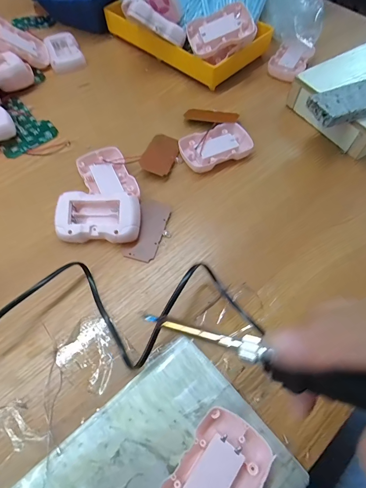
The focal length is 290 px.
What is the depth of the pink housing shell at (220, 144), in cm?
37.7
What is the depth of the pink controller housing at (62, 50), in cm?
48.0
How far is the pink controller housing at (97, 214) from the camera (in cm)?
31.1
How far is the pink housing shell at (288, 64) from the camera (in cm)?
45.9
